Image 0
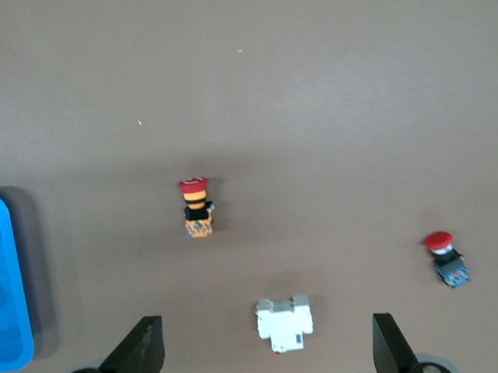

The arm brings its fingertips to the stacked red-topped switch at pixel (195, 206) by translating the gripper 11.5 centimeters left, 0.2 centimeters up and 32.2 centimeters forward.
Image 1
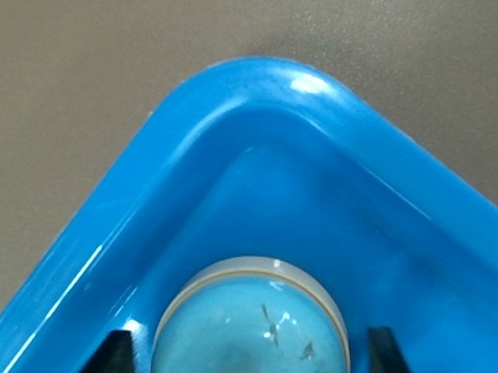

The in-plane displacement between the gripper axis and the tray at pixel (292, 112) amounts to 1.3 centimeters right and 7.9 centimeters up.
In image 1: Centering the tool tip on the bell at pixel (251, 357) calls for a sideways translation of 0.2 centimeters right.
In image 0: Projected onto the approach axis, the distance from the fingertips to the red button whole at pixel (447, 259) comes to 33.6 centimeters.
